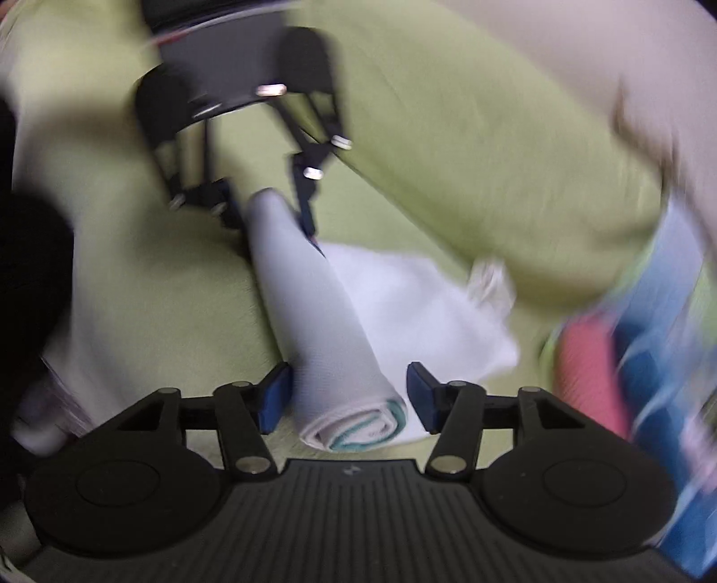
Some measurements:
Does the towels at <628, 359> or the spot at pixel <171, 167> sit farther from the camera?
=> the towels at <628, 359>
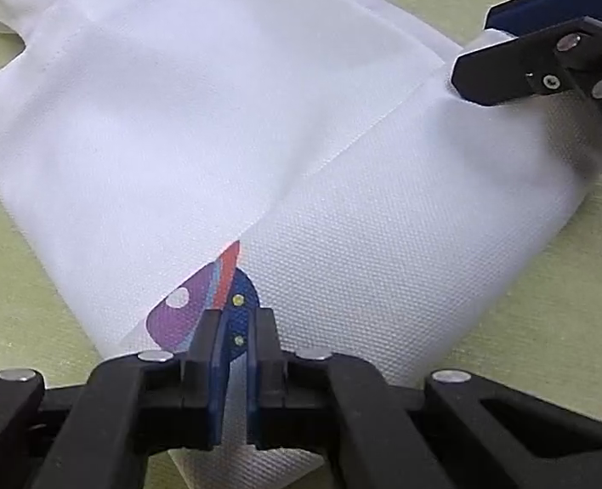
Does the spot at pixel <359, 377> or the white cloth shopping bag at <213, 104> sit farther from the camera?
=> the white cloth shopping bag at <213, 104>
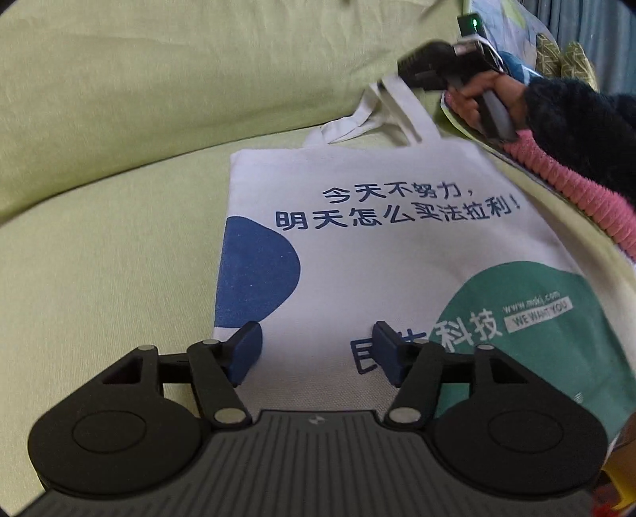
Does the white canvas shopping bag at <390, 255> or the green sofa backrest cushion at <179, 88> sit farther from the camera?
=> the green sofa backrest cushion
